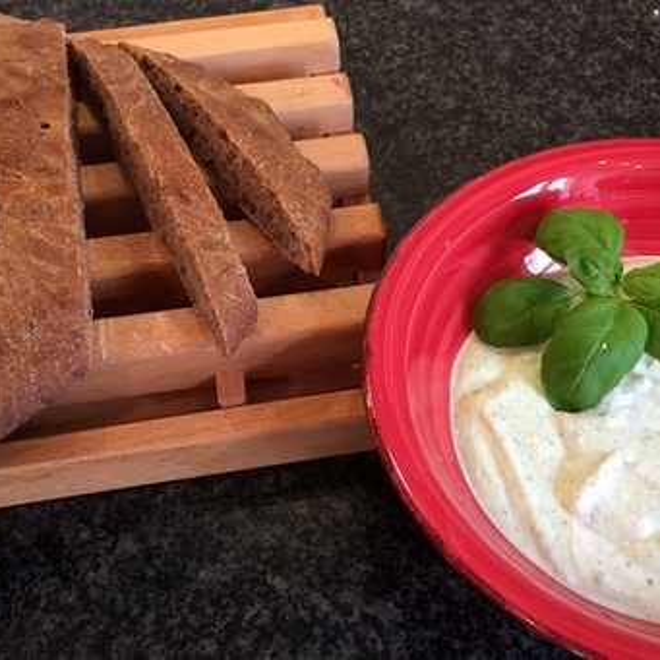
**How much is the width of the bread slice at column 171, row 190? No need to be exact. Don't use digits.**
Twenty-one millimetres.

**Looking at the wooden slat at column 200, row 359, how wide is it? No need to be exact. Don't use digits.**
Twenty-three millimetres.

